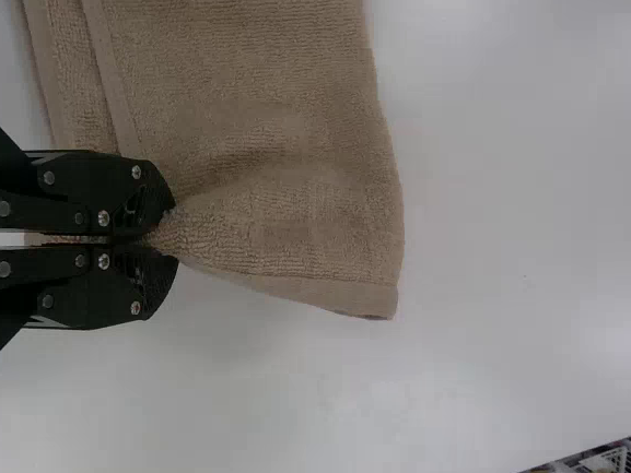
Does the spot at pixel <432, 386> appear deeper in the image than the spot at pixel <592, 332>? Answer: No.
Does the spot at pixel <463, 121> appear deeper in the image than the spot at pixel <39, 103>? Answer: Yes.
Does the spot at pixel <293, 3> appear deeper in the image than the spot at pixel <588, 269>? Answer: No.
Report the depth value at the spot at pixel <114, 416>. (Unit: millimetres) Answer: The distance from the camera to the spot at pixel <114, 416> is 260 mm.
